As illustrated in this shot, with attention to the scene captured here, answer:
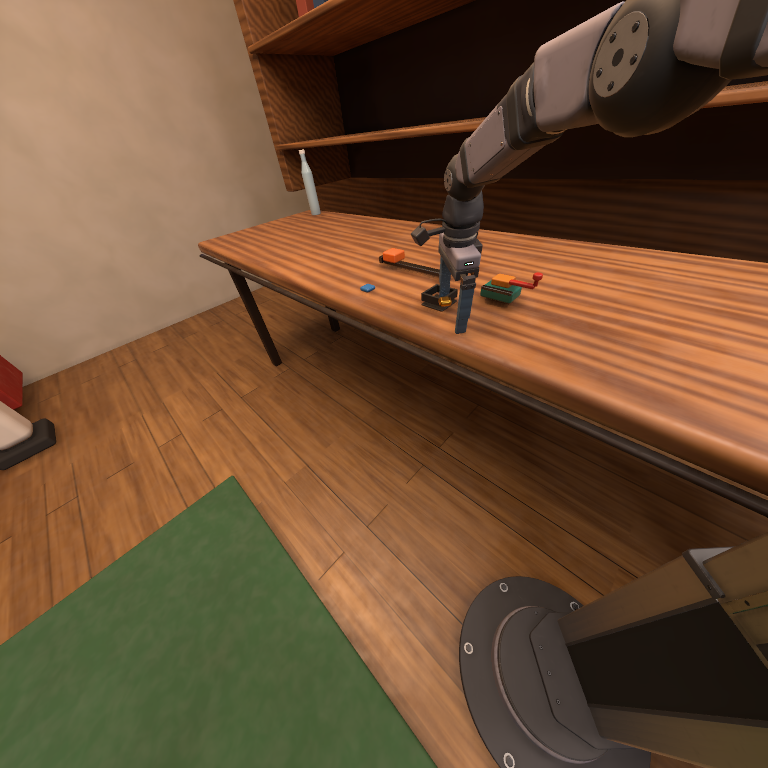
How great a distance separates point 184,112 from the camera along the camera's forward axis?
2.286m

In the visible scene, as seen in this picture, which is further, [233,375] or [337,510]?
[233,375]

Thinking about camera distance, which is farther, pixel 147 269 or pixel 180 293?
pixel 180 293

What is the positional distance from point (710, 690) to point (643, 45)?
73.6cm

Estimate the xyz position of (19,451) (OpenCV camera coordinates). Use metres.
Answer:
(-2.141, 0.397, 1.644)

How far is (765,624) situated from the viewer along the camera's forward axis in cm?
32.4

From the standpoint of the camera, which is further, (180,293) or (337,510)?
(180,293)

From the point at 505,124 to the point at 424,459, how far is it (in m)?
1.284

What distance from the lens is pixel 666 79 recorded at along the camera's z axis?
0.185 meters

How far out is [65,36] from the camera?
5.842 feet

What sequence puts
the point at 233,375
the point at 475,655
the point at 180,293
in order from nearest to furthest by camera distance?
the point at 475,655, the point at 233,375, the point at 180,293

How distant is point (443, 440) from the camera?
1.483m

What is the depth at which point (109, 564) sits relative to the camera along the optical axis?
3.924 feet

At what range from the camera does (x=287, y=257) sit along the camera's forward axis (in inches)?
47.40

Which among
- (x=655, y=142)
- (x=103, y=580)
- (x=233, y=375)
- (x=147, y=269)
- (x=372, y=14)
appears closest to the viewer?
(x=103, y=580)

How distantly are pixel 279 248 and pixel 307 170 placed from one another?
67.9 cm

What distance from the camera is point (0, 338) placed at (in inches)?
82.35

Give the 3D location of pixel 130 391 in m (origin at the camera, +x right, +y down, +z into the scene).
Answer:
(-1.884, 0.056, 2.080)

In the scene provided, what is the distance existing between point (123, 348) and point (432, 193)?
3.052m

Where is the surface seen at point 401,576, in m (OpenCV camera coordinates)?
(0.066, 0.727, 1.057)

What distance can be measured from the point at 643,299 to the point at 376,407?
1279 millimetres

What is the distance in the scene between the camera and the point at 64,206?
205.1cm

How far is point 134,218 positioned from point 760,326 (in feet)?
11.723
